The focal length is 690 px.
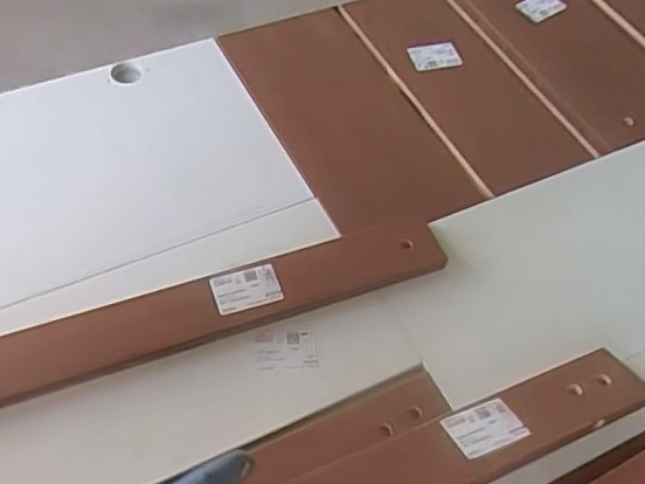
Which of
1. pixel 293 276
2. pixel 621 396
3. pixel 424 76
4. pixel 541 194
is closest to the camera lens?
pixel 621 396

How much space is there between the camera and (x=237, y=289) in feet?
2.067

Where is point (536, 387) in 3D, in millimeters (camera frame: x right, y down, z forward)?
(181, 124, 584)

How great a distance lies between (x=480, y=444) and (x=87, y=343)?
1.118ft

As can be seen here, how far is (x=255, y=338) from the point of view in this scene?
62.0 cm

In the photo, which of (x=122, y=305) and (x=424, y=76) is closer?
(x=122, y=305)

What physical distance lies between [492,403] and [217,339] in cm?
24.3

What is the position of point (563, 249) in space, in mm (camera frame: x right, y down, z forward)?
(250, 8, 722)

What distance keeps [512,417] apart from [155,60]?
57.7cm

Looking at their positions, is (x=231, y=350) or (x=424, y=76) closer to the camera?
(x=231, y=350)

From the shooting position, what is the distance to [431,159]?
772 millimetres

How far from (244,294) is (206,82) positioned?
303mm

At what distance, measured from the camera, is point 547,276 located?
27.79 inches

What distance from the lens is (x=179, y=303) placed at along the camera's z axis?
24.41 inches

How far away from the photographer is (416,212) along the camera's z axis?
71.7cm

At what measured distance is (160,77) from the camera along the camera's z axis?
81.4cm

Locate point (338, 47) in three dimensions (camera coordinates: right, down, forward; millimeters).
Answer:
(19, -243, 870)

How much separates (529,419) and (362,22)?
56.9 centimetres

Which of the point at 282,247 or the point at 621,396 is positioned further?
the point at 282,247

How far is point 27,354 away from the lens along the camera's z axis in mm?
577

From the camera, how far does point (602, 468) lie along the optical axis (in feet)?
1.888

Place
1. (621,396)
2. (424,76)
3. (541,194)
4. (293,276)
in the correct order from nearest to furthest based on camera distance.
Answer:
(621,396) → (293,276) → (541,194) → (424,76)

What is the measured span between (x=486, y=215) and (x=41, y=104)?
0.513 meters
